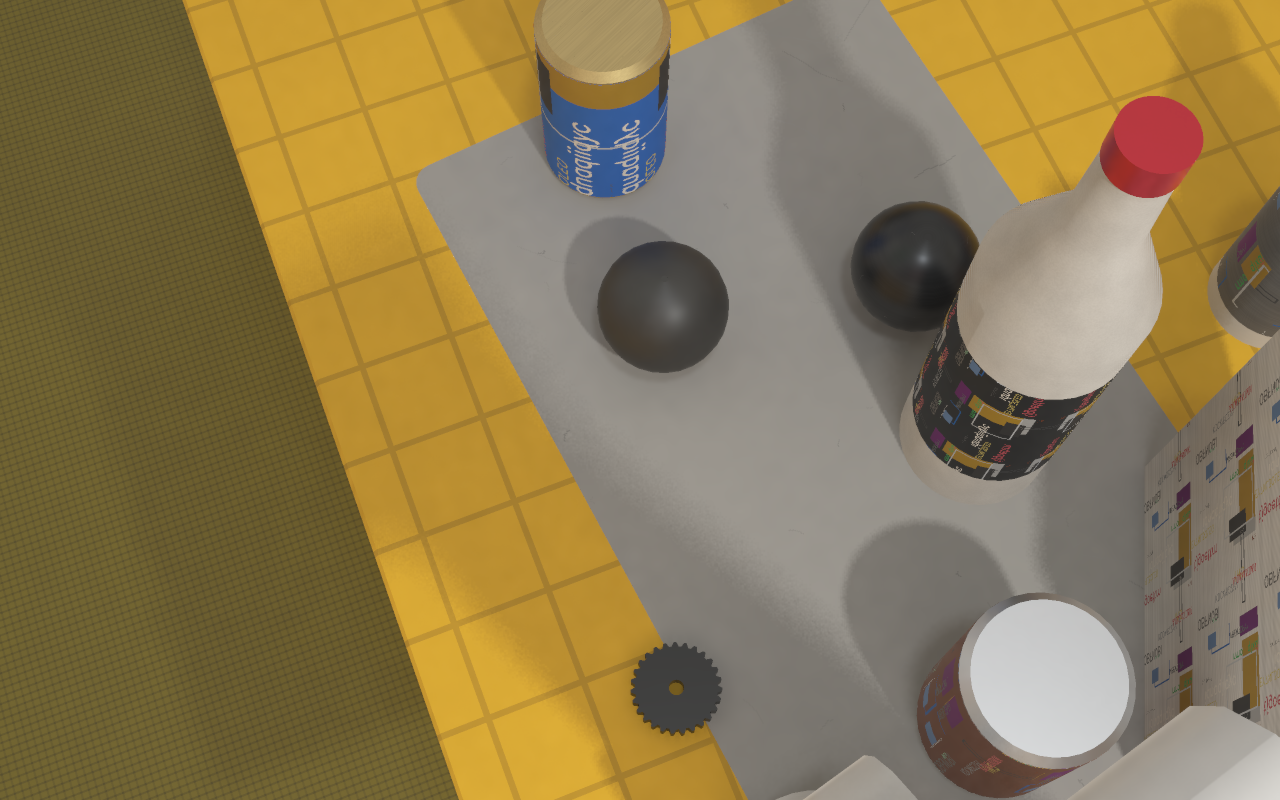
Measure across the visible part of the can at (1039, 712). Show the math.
Physical size ≈ 7.0 cm
Edge pixels: (963, 636), (1088, 761)
Size in pixels = √((1088 - 963)² + (761 - 636)²) = 177 px
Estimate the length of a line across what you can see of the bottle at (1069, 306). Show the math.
Physical size ≈ 7.4 cm
Edge pixels: (983, 239), (1131, 354)
Size in pixels = √((1131 - 983)² + (354 - 239)²) = 187 px
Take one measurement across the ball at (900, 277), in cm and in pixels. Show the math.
Physical size ≈ 6.4 cm
Edge pixels: (881, 320), (936, 203)
Size in pixels = √((936 - 881)² + (320 - 203)²) = 129 px
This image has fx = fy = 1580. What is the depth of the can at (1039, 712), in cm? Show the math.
Depth = focal length · physical size / size in pixels = 1580 · 7.0 / 177 = 62.5 cm
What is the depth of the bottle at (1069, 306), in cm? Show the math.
Depth = focal length · physical size / size in pixels = 1580 · 7.4 / 187 = 62.5 cm
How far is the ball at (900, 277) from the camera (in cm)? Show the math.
Depth = focal length · physical size / size in pixels = 1580 · 6.4 / 129 = 78.4 cm
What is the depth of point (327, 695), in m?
1.707
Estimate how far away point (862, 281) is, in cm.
79.5
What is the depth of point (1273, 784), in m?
0.304
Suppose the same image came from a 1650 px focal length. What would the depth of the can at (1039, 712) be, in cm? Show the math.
Depth = focal length · physical size / size in pixels = 1650 · 7.0 / 177 = 65.3 cm
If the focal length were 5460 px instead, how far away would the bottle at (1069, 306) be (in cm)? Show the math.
Depth = focal length · physical size / size in pixels = 5460 · 7.4 / 187 = 216.1 cm
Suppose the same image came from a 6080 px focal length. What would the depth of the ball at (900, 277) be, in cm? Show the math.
Depth = focal length · physical size / size in pixels = 6080 · 6.4 / 129 = 301.6 cm
